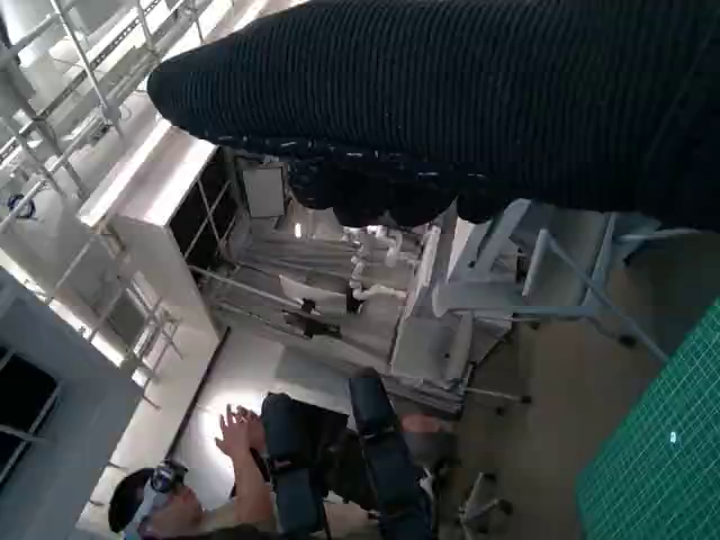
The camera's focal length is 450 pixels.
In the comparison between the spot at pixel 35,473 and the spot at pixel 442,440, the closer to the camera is the spot at pixel 35,473.
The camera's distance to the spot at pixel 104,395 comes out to 3.09 meters.
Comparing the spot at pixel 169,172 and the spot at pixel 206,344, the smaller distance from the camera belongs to the spot at pixel 169,172.
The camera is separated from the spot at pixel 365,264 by 4.53 meters.
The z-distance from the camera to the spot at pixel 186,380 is 4.33 meters.
